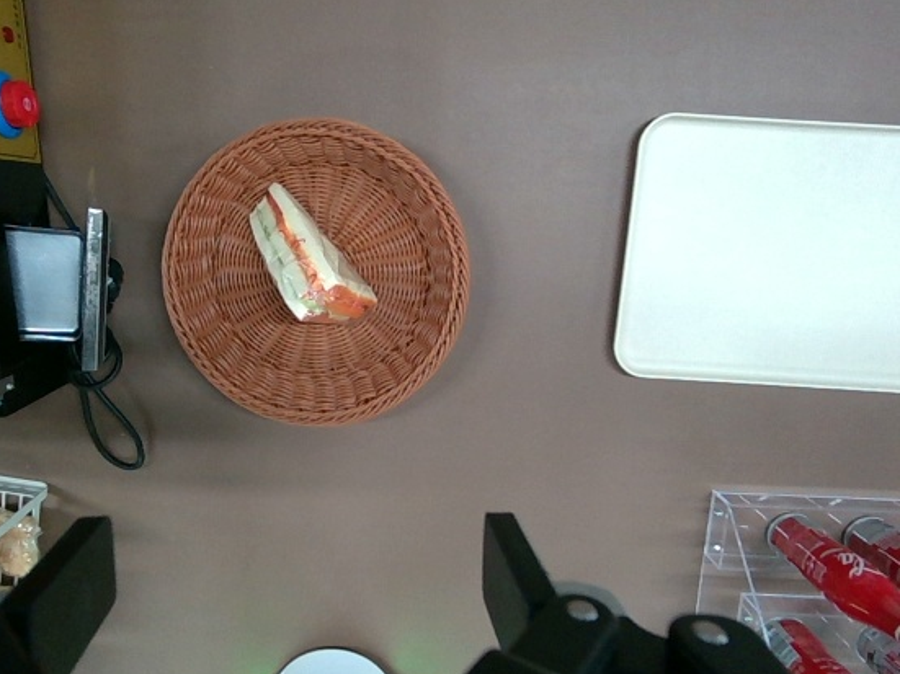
camera proximity the cream rectangular tray vs the sandwich ... the sandwich
the round reddish-brown wicker basket width ... 29.4 centimetres
distance camera to the round reddish-brown wicker basket ... 63.4 centimetres
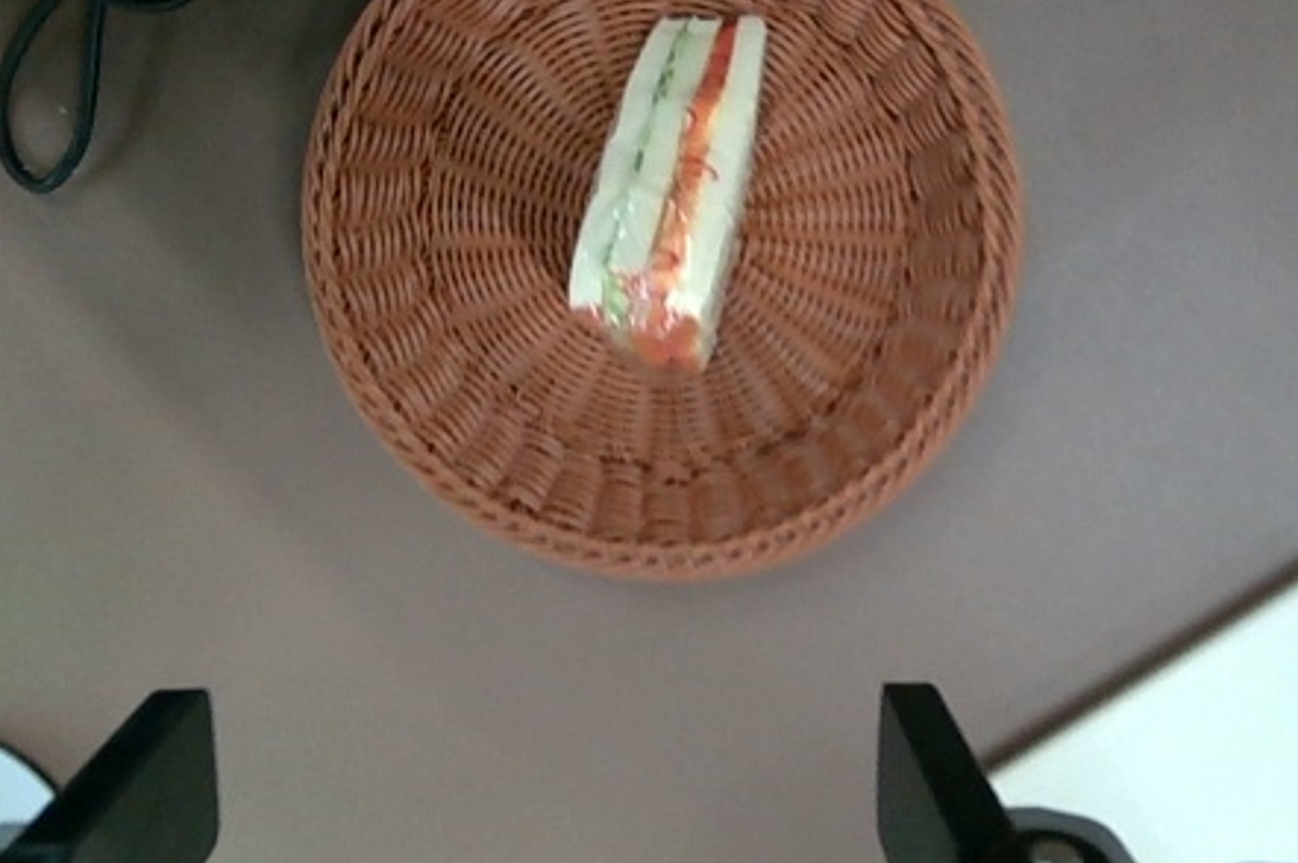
camera proximity the basket vs the sandwich ... the sandwich
the sandwich width ... 5.5 centimetres
